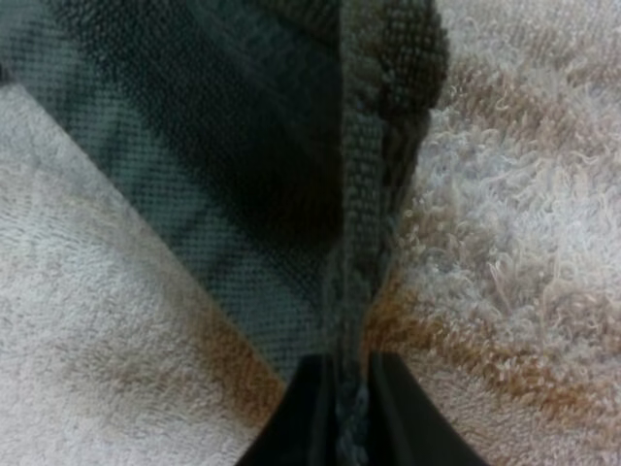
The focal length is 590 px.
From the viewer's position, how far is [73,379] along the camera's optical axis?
183 mm

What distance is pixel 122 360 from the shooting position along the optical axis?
18.3cm

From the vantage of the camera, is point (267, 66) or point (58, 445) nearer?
point (267, 66)

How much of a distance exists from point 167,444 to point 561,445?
4.91 inches

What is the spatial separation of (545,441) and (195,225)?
0.424ft

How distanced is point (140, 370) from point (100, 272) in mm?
33

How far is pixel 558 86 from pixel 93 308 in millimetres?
153

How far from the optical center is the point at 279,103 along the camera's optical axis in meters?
0.15

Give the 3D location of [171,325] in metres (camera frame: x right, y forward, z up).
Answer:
(-0.045, 0.182, -0.026)

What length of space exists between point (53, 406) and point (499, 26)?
6.97 inches

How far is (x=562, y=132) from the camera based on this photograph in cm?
17.8

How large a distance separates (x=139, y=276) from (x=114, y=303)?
0.01 metres

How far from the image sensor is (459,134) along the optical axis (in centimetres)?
17.8

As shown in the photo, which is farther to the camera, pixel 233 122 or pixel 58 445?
pixel 58 445

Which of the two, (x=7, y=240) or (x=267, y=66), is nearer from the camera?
(x=267, y=66)

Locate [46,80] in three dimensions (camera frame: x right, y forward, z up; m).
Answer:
(-0.069, 0.152, 0.041)

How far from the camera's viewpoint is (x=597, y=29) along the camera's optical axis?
0.576 feet

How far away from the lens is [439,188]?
7.02 inches

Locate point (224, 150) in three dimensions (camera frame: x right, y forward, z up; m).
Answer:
(-0.024, 0.150, 0.023)

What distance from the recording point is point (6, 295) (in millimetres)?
180

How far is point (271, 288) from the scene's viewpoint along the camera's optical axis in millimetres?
144
